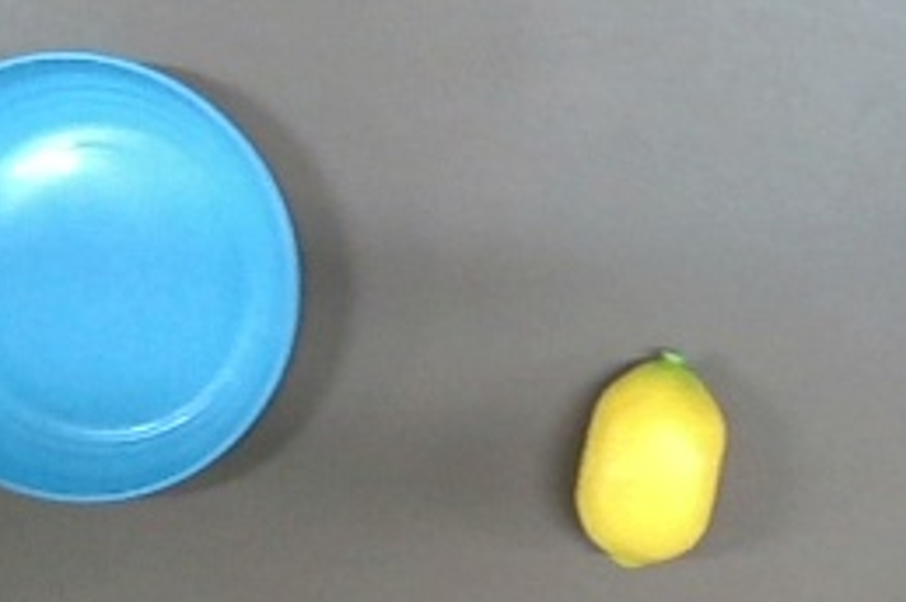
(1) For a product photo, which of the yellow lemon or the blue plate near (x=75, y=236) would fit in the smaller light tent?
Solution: the yellow lemon
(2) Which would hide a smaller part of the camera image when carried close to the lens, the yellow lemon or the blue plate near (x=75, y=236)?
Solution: the yellow lemon
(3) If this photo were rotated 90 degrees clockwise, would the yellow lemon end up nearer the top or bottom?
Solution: bottom
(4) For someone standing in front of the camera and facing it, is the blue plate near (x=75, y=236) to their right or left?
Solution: right
